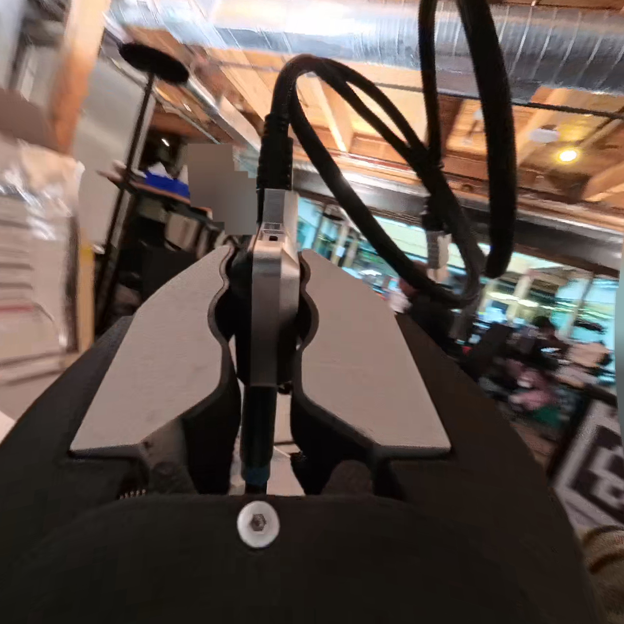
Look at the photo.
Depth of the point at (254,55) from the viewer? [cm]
About 412.6 centimetres

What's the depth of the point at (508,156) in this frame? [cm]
About 11.1 centimetres

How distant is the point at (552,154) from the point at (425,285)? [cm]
About 624.7 centimetres

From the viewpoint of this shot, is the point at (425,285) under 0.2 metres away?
Yes

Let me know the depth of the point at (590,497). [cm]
About 83.9 centimetres

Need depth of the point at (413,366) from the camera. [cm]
About 8.4 centimetres

